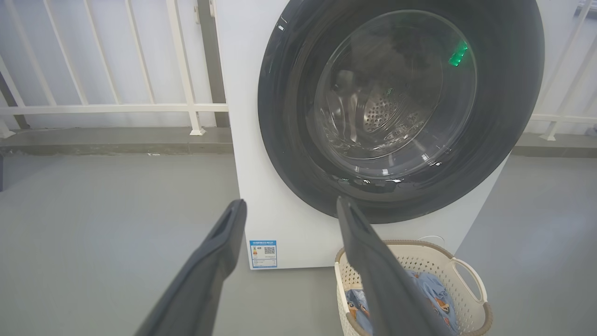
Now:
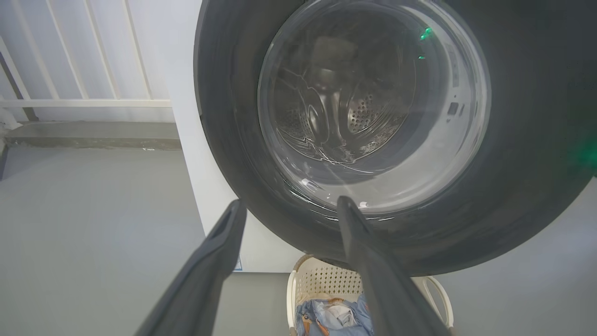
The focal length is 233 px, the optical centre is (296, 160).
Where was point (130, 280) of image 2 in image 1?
[163, 286]
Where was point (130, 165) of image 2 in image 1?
[136, 171]
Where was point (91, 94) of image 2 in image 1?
[91, 100]
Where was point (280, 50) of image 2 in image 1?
[334, 55]
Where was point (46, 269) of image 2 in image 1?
[69, 281]
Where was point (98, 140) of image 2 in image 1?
[98, 147]
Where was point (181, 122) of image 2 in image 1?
[235, 124]
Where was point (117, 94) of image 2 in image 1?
[119, 100]
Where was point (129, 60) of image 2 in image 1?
[134, 64]
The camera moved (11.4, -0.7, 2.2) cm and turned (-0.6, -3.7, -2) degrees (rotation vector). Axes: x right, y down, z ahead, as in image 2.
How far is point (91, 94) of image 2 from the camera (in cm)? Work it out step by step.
Match in image 1: (91, 100)
Lens distortion: too large to triangulate
Depth by eye ≈ 110.2 cm
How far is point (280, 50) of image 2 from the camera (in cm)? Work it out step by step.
Match in image 1: (334, 55)
Lens distortion: small
With the camera's turn undone = (334, 55) rotated by (0.6, 3.7, 2) degrees = (354, 52)
Disparity in x = 354 - 280 = 74 px
Pixels from centre = 354 - 296 = 58 px
Depth = (focal length × move right - pixels from centre × move ahead) / disparity = (233 × 11.4 - 58 × 2.2) / 74 = (2656.2 - 127.6) / 74 = 2528.6 / 74 = 34.2 cm
